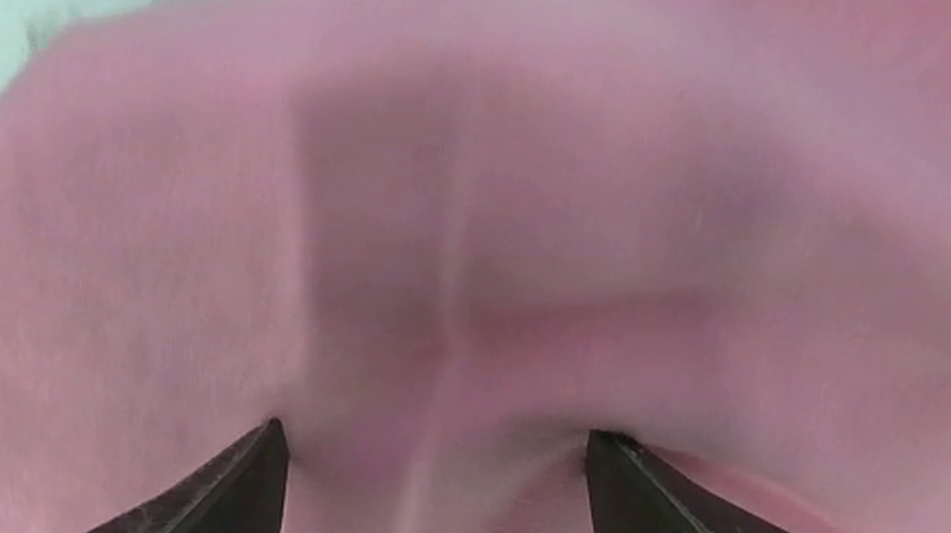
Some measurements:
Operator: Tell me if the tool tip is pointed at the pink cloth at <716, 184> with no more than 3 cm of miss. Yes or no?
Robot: no
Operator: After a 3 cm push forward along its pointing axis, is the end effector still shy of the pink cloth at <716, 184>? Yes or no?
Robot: no
